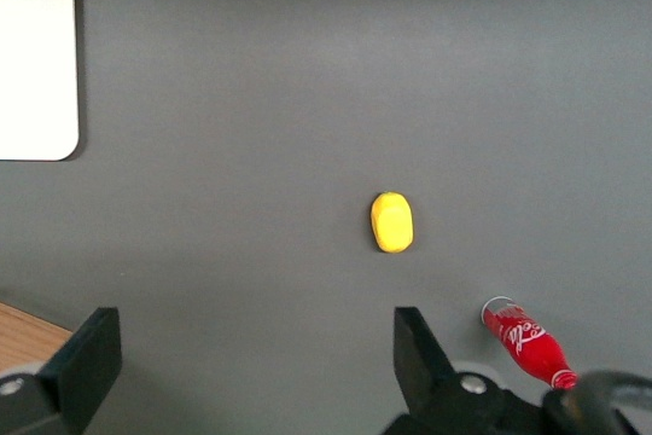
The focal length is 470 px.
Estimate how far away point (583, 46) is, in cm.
60.5
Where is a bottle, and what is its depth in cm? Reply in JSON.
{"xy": [536, 352], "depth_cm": 51.4}
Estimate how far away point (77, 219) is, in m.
0.650
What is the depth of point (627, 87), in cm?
60.8
